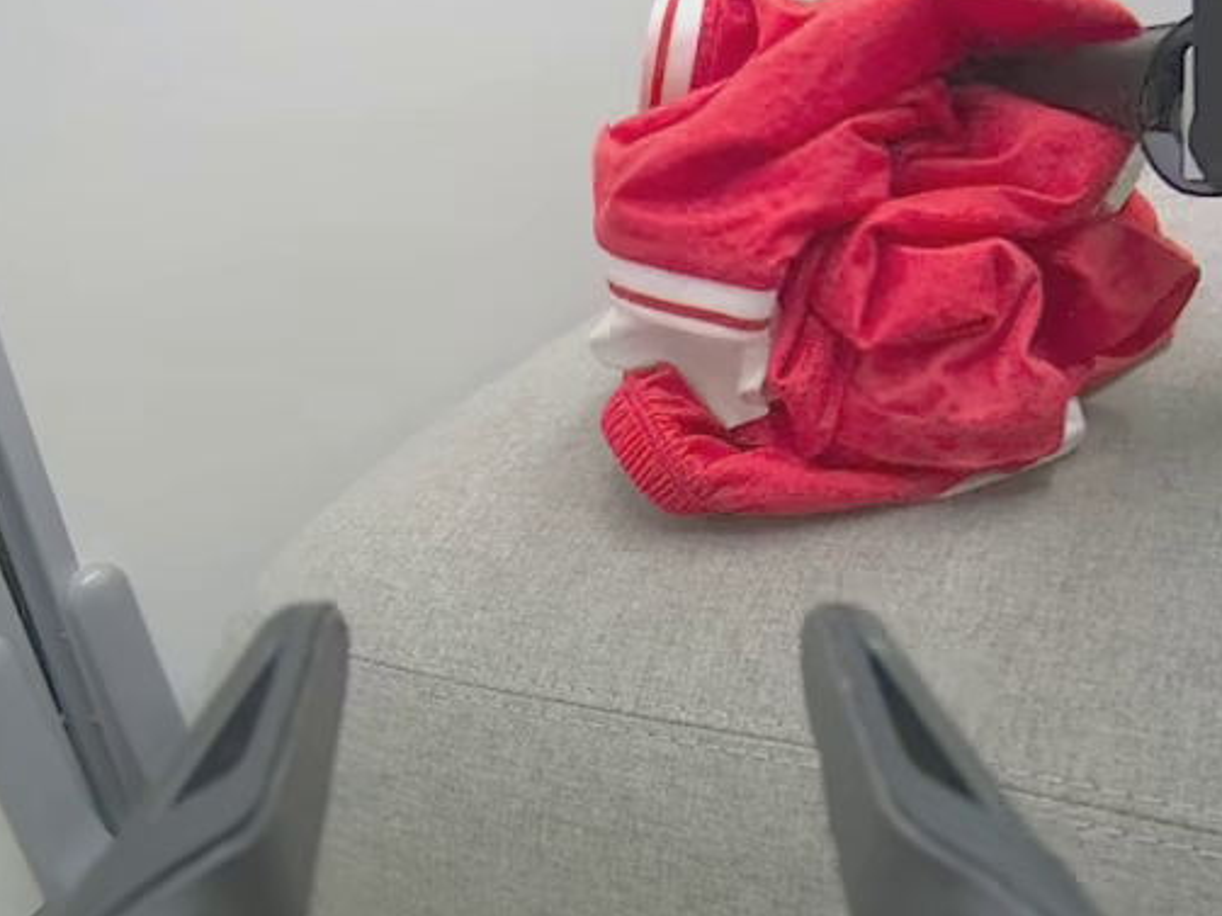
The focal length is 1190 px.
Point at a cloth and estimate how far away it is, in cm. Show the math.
Pixel: (895, 278)
Edge pixels: (609, 269), (1120, 177)
Apparent size = √((1120 - 609)² + (269 - 177)²) = 519 px
Physical size ≈ 14.7 cm
Distance = focal length · physical size / apparent size = 1190 · 14.7 / 519 = 33.7 cm
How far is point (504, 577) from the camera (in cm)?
36.2
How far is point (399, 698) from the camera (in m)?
0.353
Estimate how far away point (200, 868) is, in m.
0.077
